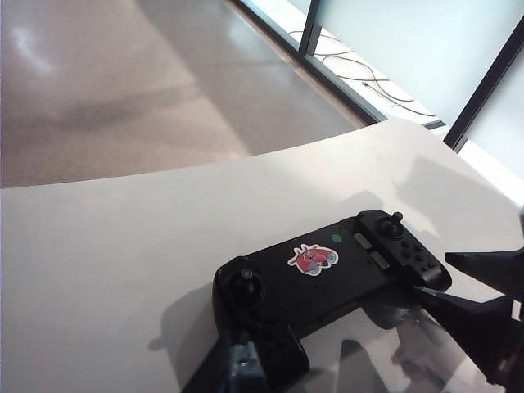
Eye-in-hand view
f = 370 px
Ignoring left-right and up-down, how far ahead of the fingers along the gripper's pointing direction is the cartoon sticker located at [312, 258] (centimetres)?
21.7 cm
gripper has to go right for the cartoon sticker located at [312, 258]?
yes
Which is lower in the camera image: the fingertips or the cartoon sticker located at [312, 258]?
the fingertips
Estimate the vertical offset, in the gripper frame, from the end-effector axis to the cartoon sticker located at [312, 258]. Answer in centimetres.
down by 14.2 cm
